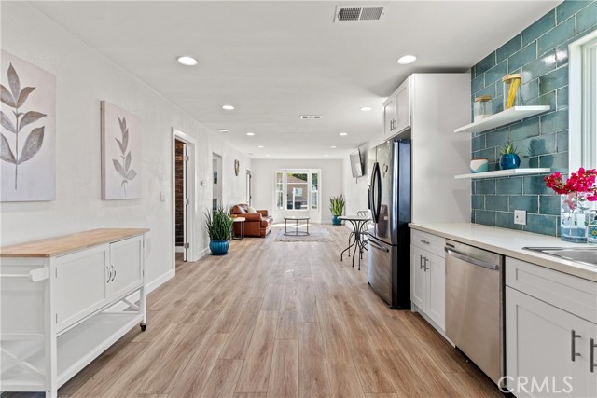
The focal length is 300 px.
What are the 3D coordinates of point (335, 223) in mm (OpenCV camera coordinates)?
(1307, 860, 10664)

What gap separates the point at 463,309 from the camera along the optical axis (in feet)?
6.68

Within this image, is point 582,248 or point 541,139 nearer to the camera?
point 582,248

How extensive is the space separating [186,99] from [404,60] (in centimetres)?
274

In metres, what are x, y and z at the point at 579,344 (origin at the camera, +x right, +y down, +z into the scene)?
(1.14, 0.59, 1.22)

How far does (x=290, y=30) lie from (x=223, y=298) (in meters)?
2.72

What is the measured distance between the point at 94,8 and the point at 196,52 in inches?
30.8

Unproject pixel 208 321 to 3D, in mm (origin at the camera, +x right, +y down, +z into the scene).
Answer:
(-822, 1116, 2746)

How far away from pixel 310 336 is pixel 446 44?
2.68 meters

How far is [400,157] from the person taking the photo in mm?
2994

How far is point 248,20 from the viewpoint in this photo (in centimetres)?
215

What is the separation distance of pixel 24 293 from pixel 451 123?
11.4 feet

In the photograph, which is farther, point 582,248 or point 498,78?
point 498,78

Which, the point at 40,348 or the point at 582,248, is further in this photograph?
the point at 40,348

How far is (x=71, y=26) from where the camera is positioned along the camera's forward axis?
2.24m

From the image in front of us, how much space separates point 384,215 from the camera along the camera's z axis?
3.18 meters

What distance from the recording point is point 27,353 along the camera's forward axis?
186 centimetres

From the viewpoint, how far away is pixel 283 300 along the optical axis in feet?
10.7

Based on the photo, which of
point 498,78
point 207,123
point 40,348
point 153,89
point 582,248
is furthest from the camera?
point 207,123

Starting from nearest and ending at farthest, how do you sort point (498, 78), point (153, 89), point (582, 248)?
point (582, 248) → point (498, 78) → point (153, 89)

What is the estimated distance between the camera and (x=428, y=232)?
2578 mm

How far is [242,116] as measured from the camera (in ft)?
15.9

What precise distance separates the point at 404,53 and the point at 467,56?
24.1 inches
